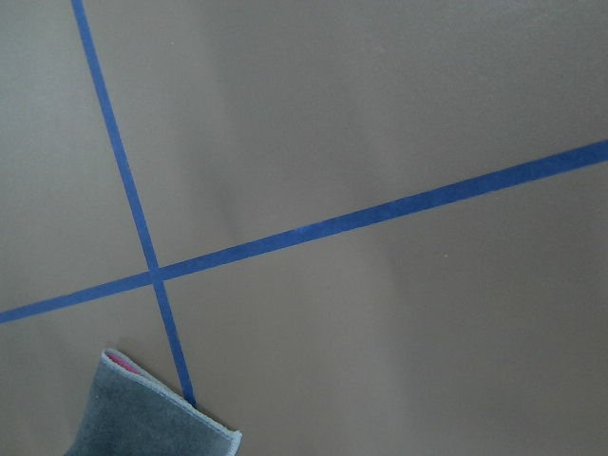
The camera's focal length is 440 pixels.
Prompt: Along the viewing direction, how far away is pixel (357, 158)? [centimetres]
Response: about 26.3 centimetres

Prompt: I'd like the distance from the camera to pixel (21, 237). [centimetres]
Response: about 38.0 centimetres

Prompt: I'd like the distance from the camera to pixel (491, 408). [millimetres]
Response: about 250 millimetres

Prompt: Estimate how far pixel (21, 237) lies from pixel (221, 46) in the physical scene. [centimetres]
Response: about 24.7 centimetres

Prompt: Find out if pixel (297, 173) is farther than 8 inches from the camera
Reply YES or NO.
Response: YES

